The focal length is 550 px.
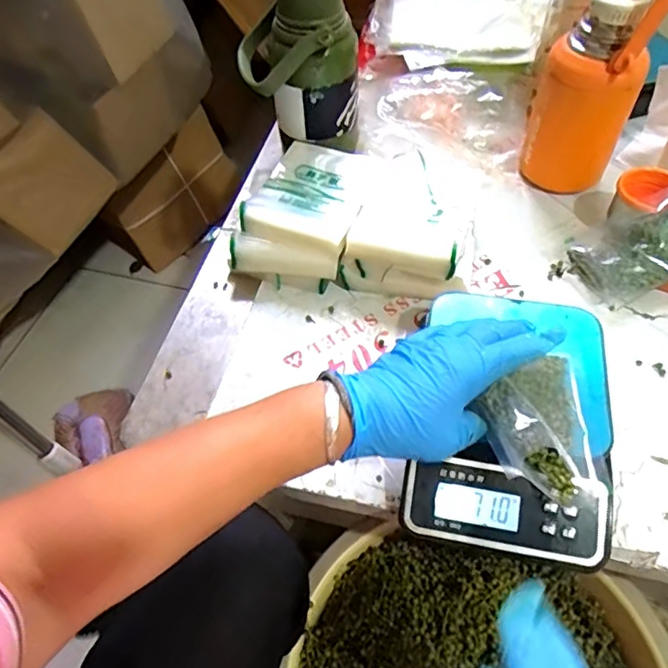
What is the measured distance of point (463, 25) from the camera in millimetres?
754

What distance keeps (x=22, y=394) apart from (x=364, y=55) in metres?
0.877

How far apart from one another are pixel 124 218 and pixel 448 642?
3.104 feet

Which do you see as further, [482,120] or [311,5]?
[482,120]

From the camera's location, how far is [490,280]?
1.884ft

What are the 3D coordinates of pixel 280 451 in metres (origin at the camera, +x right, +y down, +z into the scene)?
(-0.032, 0.070, 0.328)

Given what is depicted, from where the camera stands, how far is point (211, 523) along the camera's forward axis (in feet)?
1.060

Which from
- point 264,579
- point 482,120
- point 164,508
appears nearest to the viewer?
point 164,508

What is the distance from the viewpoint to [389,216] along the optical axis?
1.826 ft

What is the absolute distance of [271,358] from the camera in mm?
524

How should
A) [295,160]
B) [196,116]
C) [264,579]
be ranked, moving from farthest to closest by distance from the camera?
[196,116] > [295,160] > [264,579]

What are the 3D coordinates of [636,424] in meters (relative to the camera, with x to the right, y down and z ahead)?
(0.261, 0.078, 0.470)

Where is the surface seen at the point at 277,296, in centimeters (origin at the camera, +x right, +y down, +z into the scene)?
(-5.9, -3.9, 56.9)

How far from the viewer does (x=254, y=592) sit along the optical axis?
0.407 m

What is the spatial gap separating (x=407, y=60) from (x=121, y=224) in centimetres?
65.3

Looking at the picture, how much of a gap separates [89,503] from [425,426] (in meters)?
0.200

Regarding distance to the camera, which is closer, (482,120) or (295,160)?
(295,160)

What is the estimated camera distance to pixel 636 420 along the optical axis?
0.472 m

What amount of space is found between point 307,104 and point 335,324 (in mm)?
252

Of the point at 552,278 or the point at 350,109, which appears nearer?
the point at 552,278

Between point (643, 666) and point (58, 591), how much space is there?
46.8 cm

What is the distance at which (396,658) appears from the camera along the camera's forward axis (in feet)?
1.524

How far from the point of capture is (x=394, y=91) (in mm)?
703
